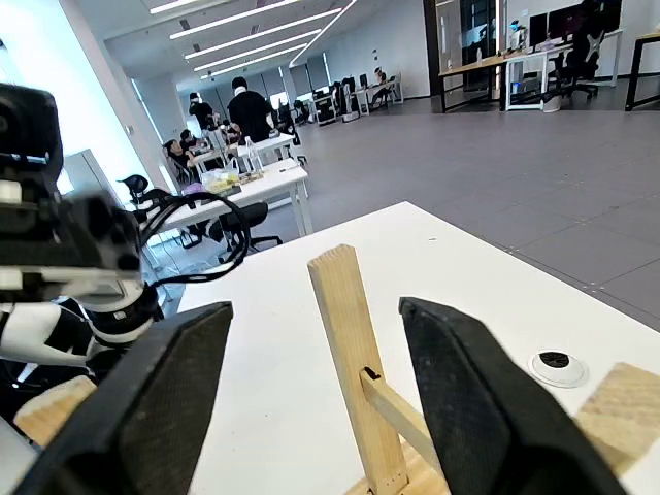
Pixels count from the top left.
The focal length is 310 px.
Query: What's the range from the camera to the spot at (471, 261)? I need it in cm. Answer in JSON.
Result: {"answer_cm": 56.3}
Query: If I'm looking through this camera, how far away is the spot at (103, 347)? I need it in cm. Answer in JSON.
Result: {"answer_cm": 34.0}
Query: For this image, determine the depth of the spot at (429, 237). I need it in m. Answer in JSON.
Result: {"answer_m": 0.680}
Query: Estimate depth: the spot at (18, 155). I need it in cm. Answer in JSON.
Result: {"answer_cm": 18.3}
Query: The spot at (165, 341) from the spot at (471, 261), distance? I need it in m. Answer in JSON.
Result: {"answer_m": 0.580}
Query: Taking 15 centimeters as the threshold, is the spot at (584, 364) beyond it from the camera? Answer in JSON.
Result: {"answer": true}
